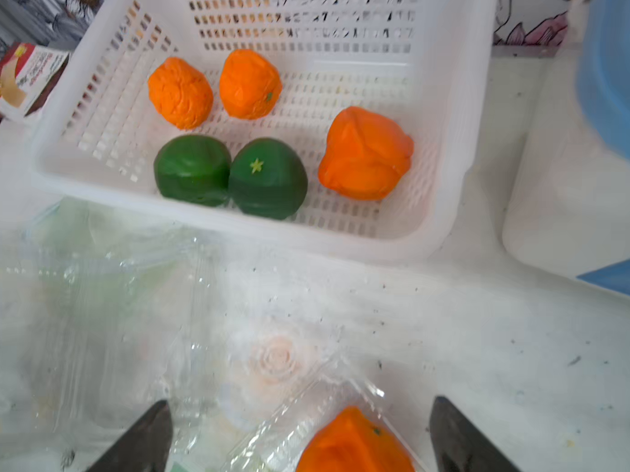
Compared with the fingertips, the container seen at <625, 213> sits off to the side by 14 centimetres to the right.
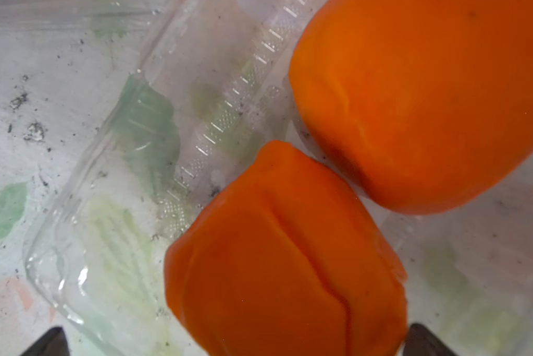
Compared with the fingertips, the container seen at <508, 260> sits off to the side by 11 centimetres to the right.
